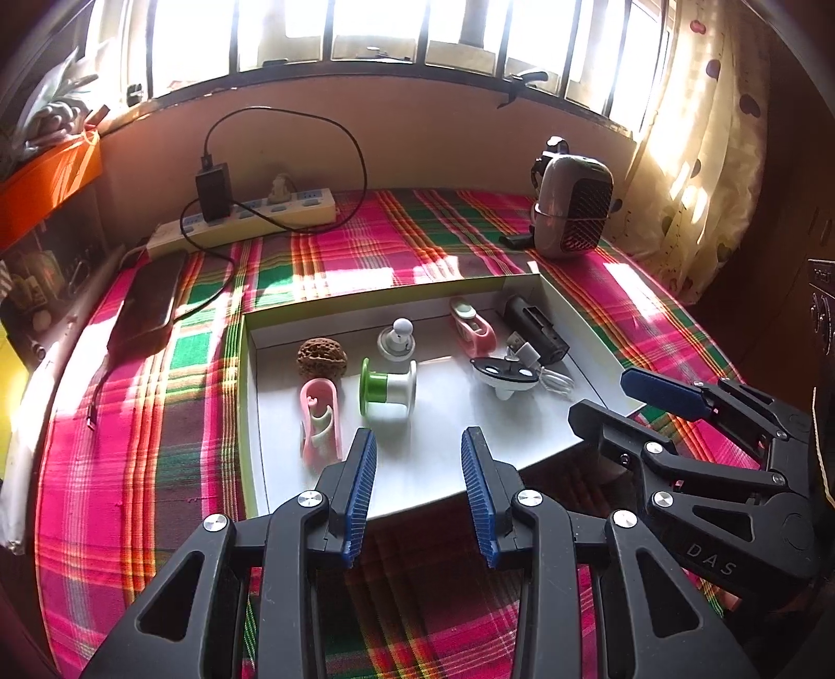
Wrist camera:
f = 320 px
Does the walnut fit in 2cm of space side to side? Reply YES or NO. NO
I'm wondering how far the pink holder seen at (x=472, y=326) is from the green-and-white spool seen at (x=388, y=389). I'd say 8.9cm.
